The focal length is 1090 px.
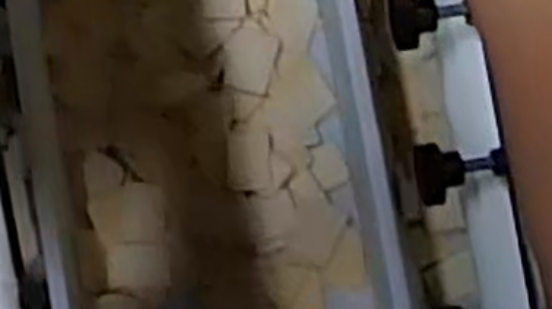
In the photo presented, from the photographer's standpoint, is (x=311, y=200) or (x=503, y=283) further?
(x=311, y=200)

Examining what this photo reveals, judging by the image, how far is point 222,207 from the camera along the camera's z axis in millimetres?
1384

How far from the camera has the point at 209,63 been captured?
1.387 metres

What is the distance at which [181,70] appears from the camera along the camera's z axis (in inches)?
54.43

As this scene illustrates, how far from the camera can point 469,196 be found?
2.243 feet

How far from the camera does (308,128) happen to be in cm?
139.8

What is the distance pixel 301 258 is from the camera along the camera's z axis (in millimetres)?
1400

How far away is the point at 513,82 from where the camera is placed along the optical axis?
56.8 cm

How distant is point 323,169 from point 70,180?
0.322 metres

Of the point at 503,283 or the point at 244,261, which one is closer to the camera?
the point at 503,283

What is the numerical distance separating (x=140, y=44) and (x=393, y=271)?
1.399 feet

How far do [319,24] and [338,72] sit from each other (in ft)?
0.250

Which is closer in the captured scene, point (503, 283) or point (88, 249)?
point (503, 283)

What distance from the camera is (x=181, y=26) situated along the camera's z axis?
138.6 cm

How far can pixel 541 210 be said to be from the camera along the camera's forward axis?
540 millimetres

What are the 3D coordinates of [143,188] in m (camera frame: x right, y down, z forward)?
(-0.168, 0.044, 1.373)

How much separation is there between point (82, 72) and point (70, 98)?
3.7cm

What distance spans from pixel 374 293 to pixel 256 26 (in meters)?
0.374

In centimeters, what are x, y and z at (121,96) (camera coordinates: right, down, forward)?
(-19.7, -7.4, 138.0)

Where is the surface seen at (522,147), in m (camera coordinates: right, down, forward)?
(0.124, -0.004, 0.560)

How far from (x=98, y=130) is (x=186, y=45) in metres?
0.156
